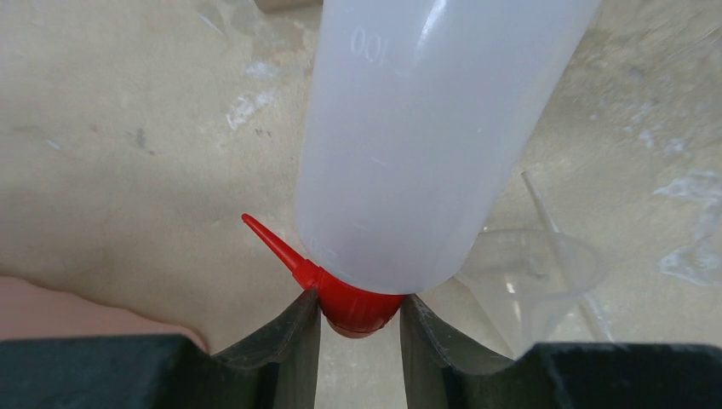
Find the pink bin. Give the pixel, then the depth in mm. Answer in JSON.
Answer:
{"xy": [59, 315], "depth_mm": 213}

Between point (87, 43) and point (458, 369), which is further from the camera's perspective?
point (87, 43)

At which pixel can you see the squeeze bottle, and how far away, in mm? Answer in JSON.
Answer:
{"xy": [426, 128], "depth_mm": 81}

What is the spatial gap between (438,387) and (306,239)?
0.184 feet

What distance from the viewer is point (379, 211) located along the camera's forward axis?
9.4 cm

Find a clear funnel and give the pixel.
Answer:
[536, 273]

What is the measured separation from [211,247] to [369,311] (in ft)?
0.391

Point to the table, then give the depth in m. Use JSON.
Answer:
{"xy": [111, 128], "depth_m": 0.207}

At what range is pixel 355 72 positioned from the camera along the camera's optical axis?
8.1cm

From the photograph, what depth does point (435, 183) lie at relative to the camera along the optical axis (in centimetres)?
8.8

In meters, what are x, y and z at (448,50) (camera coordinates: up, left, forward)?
(0.031, -0.016, 0.072)

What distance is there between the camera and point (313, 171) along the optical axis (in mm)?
99

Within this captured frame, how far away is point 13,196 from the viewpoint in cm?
21.4

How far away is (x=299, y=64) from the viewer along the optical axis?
0.197m

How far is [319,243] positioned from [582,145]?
6.03 inches

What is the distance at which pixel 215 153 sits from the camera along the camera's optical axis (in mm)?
203

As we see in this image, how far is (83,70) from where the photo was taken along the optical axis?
20.7cm

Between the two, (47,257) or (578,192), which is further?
(47,257)

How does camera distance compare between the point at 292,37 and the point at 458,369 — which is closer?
the point at 458,369

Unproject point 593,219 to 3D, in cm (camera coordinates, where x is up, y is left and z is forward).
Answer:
(-0.5, -11.6, 18.7)

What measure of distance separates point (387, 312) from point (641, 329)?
0.487 feet
